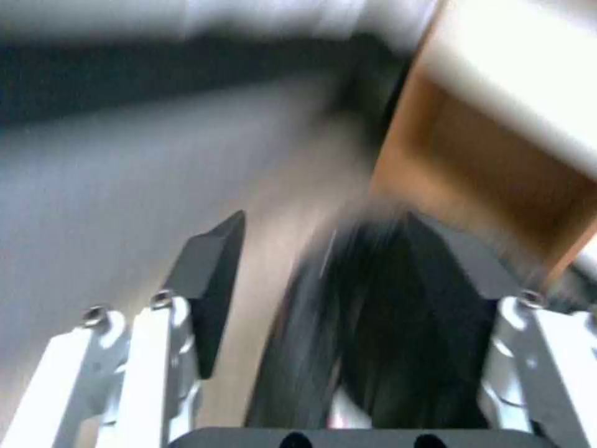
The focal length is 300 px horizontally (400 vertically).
- farthest of the point at (156,99) and the point at (71,66): the point at (156,99)
- the point at (84,283) compared to the point at (227,206), nearer: the point at (84,283)
- Euclidean the point at (227,206)–the point at (156,99): 232 mm
- the point at (78,177)-to-point at (346,100) depth gap: 379 mm
